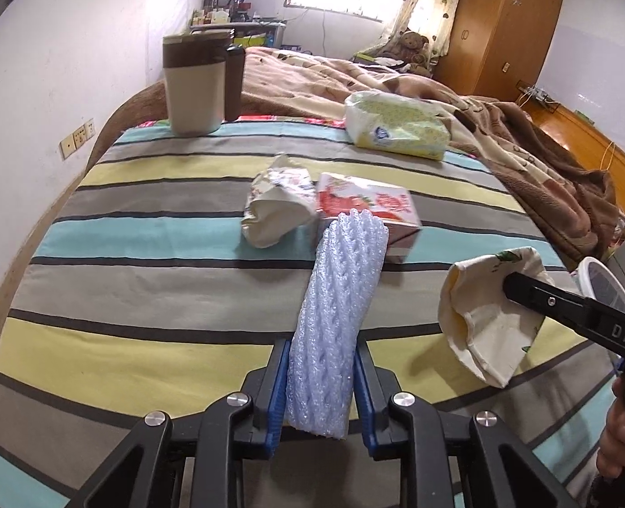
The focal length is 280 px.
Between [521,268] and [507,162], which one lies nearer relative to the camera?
[521,268]

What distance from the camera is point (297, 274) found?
0.176m

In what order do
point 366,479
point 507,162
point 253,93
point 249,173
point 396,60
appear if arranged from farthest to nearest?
point 396,60, point 507,162, point 253,93, point 249,173, point 366,479

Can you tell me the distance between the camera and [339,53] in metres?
2.029

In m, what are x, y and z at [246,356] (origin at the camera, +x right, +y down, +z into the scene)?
(-0.034, 0.052, 0.134)

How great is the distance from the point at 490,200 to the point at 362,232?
0.280m

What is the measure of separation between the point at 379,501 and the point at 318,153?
1.025 feet

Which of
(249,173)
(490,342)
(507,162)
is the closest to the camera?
(490,342)

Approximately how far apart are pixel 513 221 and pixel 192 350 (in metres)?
0.371

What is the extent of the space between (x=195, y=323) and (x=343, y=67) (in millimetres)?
1274

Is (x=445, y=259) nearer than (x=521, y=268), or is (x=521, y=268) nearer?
(x=521, y=268)

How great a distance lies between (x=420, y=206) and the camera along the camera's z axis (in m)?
0.257

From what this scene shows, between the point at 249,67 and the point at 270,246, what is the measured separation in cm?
78.9

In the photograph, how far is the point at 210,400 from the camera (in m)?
0.114

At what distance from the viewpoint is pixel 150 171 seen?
237 mm

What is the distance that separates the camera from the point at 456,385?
13.5cm

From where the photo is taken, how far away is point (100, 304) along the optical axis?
13.5cm

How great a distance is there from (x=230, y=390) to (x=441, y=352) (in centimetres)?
12.5

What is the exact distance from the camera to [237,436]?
62 millimetres

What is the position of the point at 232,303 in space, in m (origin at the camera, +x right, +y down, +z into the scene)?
(-0.046, 0.028, 0.154)

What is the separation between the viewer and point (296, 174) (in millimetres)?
192

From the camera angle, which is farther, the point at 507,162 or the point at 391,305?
the point at 507,162

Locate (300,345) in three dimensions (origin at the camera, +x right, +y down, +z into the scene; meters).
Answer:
(-0.004, 0.034, 0.099)
